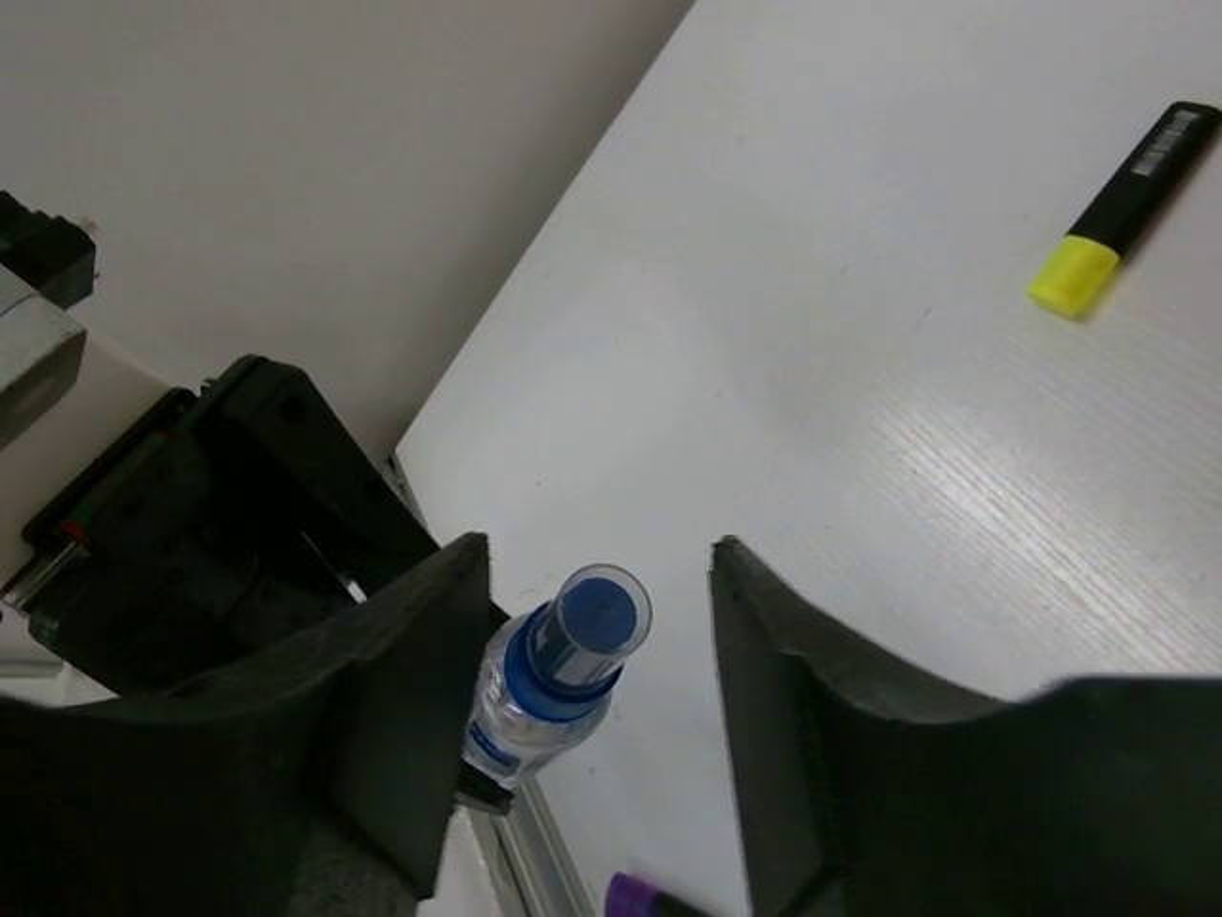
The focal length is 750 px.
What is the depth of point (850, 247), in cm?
44.9
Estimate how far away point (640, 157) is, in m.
0.615
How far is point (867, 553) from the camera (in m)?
0.389
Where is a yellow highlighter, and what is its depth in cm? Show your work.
Pixel: (1121, 211)
Edges: (1104, 189), (1150, 223)
Apparent size = √((1150 − 1104)² + (223 − 189)²) = 57 px
Actual size ≈ 2.5 cm
Distance = focal length × actual size ÷ apparent size = 750 × 2.5 ÷ 57 = 32.9 cm
